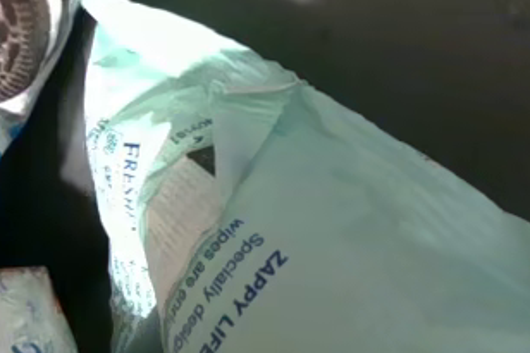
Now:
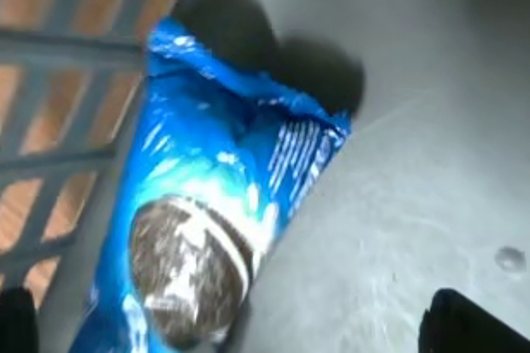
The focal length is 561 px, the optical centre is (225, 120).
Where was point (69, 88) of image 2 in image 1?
out of view
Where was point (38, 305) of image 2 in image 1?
out of view
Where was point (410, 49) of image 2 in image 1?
out of view
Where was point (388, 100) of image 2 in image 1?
out of view
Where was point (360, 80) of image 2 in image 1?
out of view
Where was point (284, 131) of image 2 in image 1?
out of view
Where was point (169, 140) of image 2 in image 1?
out of view
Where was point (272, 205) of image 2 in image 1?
out of view
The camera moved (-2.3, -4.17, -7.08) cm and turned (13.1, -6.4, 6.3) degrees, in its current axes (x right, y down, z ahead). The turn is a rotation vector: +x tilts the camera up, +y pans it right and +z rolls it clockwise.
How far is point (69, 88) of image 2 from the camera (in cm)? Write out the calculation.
In image 1: out of view, so can't triangulate
Depth by eye: about 15.1 cm
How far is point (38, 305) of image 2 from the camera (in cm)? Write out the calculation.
In image 1: out of view, so can't triangulate
Depth by eye: about 20.5 cm
